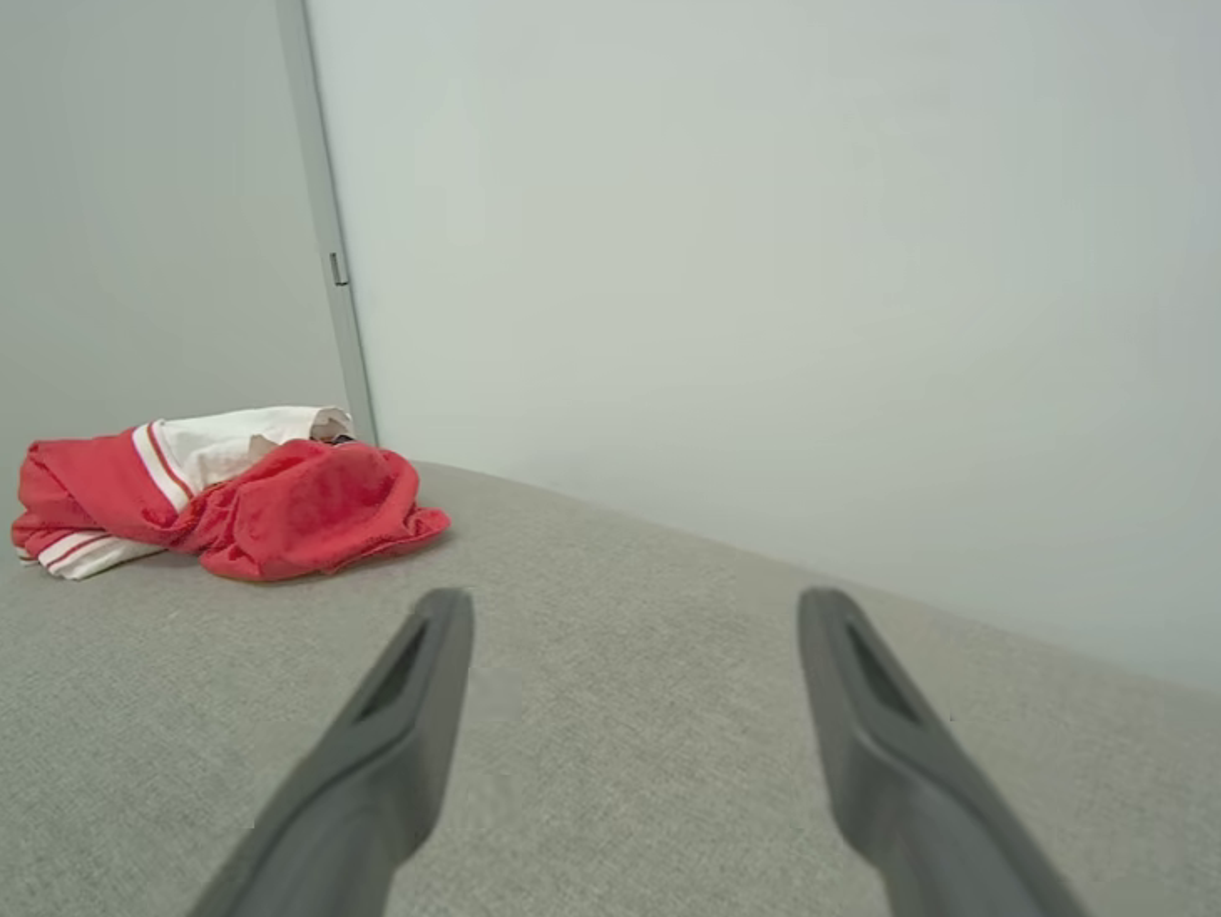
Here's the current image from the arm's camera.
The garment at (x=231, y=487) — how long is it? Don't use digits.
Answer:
nine inches
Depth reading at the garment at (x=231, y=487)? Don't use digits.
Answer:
eighteen inches
